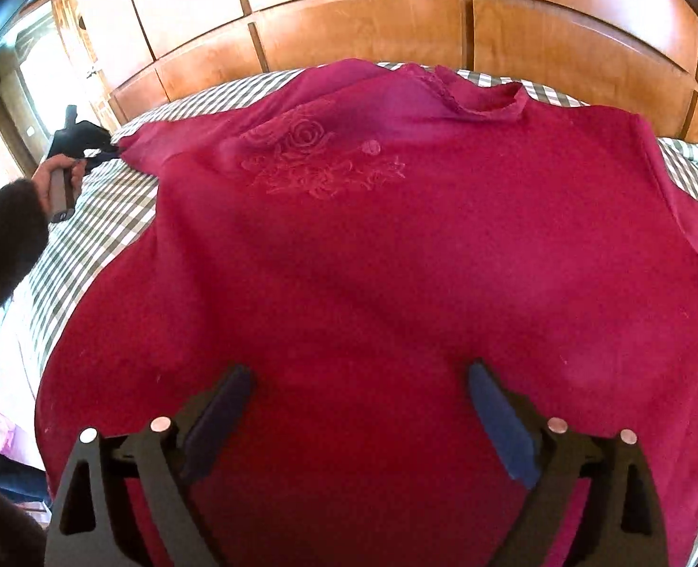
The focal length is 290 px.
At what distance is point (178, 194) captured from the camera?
17.0 cm

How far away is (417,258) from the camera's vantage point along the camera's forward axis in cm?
13.3

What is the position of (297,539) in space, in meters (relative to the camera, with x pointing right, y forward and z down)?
(-0.018, 0.073, 0.089)

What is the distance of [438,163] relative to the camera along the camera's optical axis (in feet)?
0.560

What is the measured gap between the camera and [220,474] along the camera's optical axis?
0.089 m

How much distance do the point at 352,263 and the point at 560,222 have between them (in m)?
0.122

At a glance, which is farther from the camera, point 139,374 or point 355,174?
point 355,174

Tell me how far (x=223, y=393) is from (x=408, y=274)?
89mm

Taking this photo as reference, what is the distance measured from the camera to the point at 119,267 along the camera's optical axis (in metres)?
0.162

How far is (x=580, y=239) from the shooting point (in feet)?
0.424

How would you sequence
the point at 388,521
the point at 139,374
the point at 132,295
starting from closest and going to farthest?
the point at 388,521, the point at 139,374, the point at 132,295

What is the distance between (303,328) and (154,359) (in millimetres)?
80

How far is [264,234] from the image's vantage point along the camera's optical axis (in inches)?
5.85

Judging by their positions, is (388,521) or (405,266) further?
(405,266)

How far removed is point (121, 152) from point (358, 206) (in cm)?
48.9

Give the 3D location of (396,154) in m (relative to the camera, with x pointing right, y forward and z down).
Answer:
(0.031, 0.180, -0.084)

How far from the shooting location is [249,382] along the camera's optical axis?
10.6 centimetres

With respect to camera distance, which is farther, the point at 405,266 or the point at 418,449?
the point at 405,266

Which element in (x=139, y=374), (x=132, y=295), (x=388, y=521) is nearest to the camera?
(x=388, y=521)

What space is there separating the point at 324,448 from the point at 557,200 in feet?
0.603

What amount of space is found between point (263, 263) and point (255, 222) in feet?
0.087

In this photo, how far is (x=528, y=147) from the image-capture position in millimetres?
172

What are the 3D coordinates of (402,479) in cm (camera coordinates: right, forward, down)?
(1.8, 8.5, 6.7)
